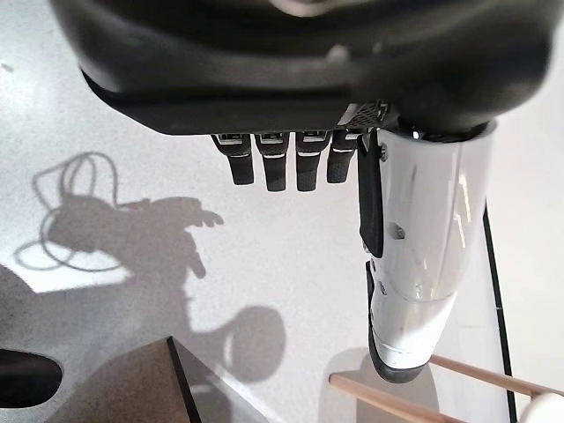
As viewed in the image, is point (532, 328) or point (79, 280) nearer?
point (79, 280)

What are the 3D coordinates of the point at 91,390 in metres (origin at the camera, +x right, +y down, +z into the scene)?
(-0.288, 0.267, 0.415)

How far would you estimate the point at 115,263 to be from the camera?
46.3cm

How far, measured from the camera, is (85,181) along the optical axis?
46.1 cm

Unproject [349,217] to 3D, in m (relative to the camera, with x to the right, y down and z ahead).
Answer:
(0.176, 0.029, 0.838)

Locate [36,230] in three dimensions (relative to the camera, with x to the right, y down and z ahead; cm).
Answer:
(-36.7, 3.3, 41.4)

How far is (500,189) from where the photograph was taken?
1.268 m

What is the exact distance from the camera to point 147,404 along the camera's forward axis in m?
0.450

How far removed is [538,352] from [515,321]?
12.9cm

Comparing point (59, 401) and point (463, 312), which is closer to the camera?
point (59, 401)

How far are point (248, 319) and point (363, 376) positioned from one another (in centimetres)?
38.2

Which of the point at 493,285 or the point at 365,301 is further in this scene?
the point at 493,285

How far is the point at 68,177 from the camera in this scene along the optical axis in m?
0.449

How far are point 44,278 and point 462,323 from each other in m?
1.295

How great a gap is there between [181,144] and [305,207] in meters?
0.334

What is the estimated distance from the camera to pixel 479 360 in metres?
1.140

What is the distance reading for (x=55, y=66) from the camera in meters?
0.470

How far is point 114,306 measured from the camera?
450 mm

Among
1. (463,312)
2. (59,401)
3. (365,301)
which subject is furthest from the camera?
(463,312)

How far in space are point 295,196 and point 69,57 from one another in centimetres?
51.2

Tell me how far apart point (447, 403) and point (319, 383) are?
1.889 feet

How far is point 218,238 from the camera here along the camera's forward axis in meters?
0.576

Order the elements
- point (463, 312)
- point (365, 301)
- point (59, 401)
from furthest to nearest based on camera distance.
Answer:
point (463, 312) → point (365, 301) → point (59, 401)
